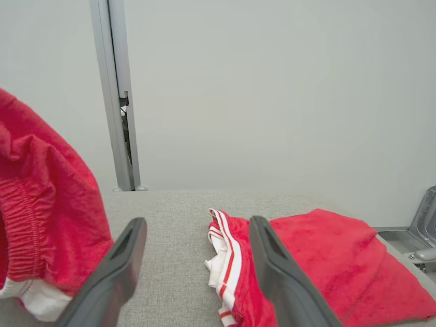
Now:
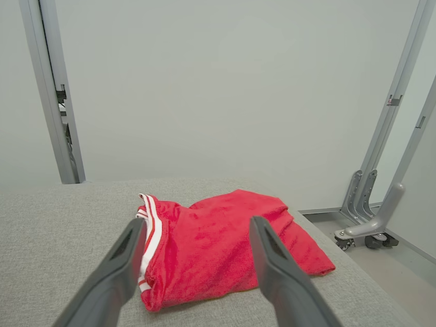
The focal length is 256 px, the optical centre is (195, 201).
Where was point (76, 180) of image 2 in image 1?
[132, 186]
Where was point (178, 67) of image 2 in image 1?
[240, 72]
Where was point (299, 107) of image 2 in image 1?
[370, 115]
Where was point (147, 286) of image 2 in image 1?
[232, 321]
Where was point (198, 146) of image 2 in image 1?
[254, 154]
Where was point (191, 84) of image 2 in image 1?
[252, 90]
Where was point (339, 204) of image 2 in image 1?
[407, 223]
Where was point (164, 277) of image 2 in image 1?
[252, 314]
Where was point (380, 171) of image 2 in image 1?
out of view
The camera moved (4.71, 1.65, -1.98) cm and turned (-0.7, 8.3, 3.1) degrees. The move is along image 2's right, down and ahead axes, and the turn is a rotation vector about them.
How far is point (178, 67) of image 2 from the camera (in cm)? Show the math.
In image 1: (240, 72)
Lens distortion: small
Without the rotation = (240, 72) rotated by (0.7, -8.3, -3.1) degrees = (196, 69)
Disparity in x = 196 − 178 = 18 px
Pixels from centre = 196 − 195 = 1 px
Depth = (focal length × move right − pixels from centre × move ahead) / disparity = (256 × 4.71 − 1 × (-1.98)) / 18 = (1205.76 − (-1.98)) / 18 = 1207.74 / 18 = 67.1 cm
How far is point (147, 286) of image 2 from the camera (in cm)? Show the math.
In image 1: (232, 321)
Lens distortion: small
Without the rotation = (232, 321) rotated by (0.7, -8.3, -3.1) degrees = (201, 315)
Disparity in x = 201 − 147 = 54 px
Pixels from centre = 201 − 195 = 6 px
Depth = (focal length × move right − pixels from centre × move ahead) / disparity = (256 × 4.71 − 6 × (-1.98)) / 54 = (1205.76 − (-11.88)) / 54 = 1217.64 / 54 = 22.5 cm
